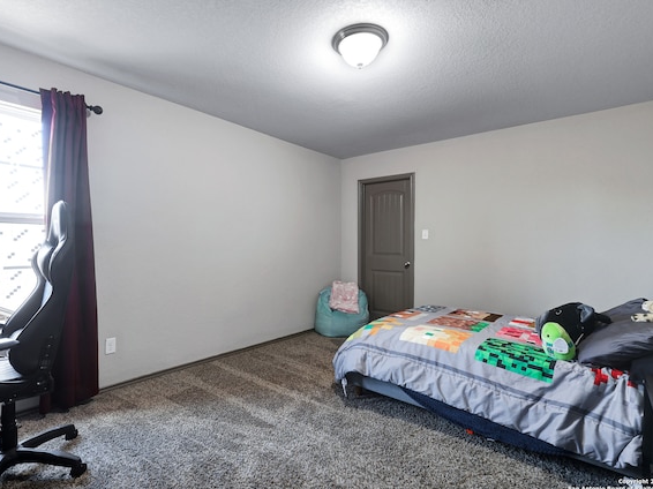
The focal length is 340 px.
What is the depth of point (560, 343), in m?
1.920
